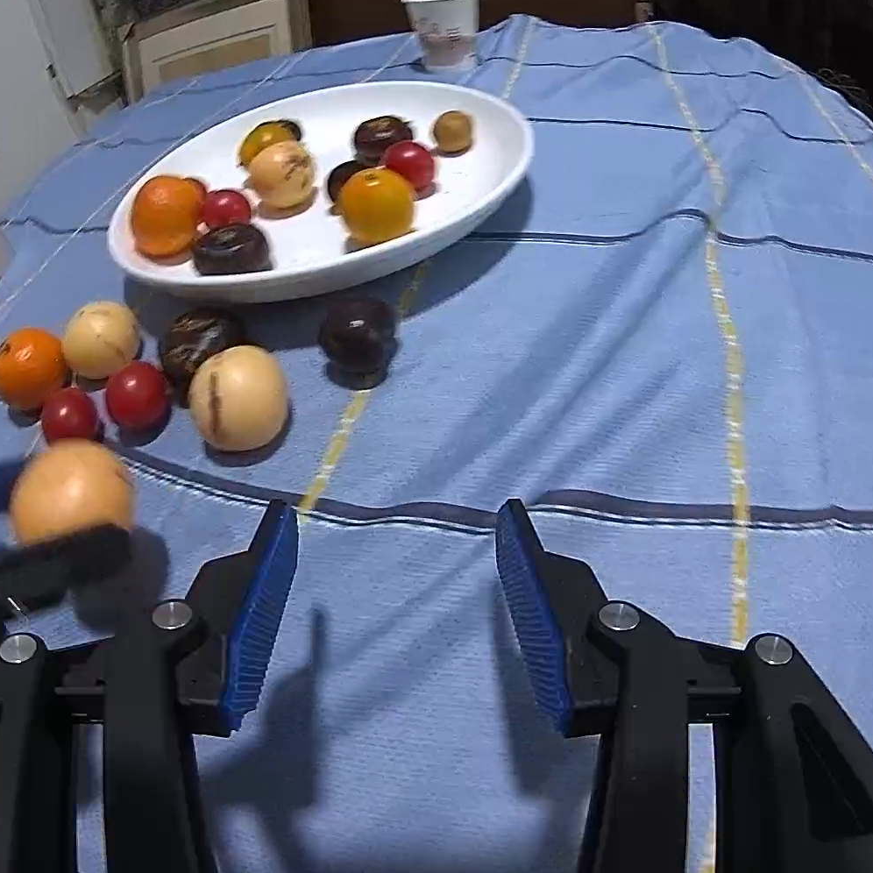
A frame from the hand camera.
(1) If an opening were sized for the dark wrinkled fruit at 358,328 but the paper cup needed to pass through, would it be too narrow or too wide? Answer in JSON.
Solution: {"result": "too narrow"}
(2) Would a sleeve tailored to the dark wrinkled fruit at 358,328 be too loose on the paper cup? Answer in JSON.
Solution: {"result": "no"}
(3) If I tell someone to run a cable straight from the camera to one object, which needs less cable, the paper cup or the dark wrinkled fruit at 358,328? Answer in JSON.
Solution: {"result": "the dark wrinkled fruit"}
(4) If someone blew on the blue checked cloth at 816,359 from the side facing the middle of the photo, which way would it drift in the image, right or left? Answer in JSON.
Solution: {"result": "right"}
(5) Would the lens need a longer focus distance for the dark wrinkled fruit at 358,328 than for the paper cup? Answer in JSON.
Solution: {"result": "no"}
